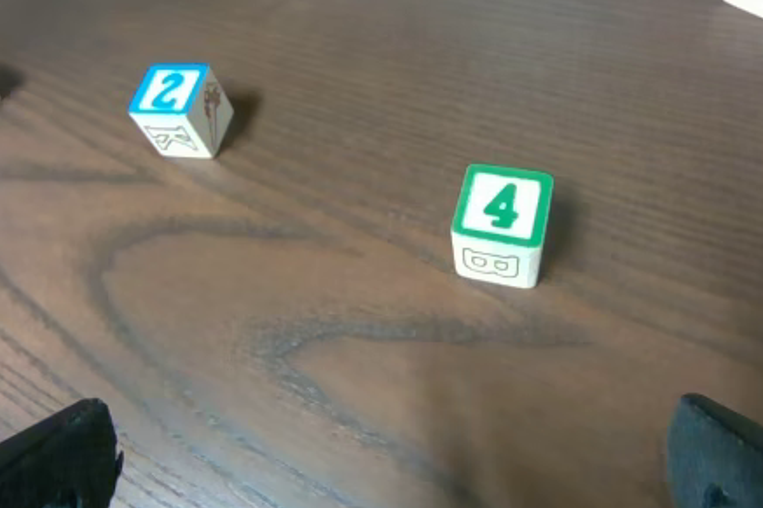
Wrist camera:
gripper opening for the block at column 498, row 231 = 2.9 cm
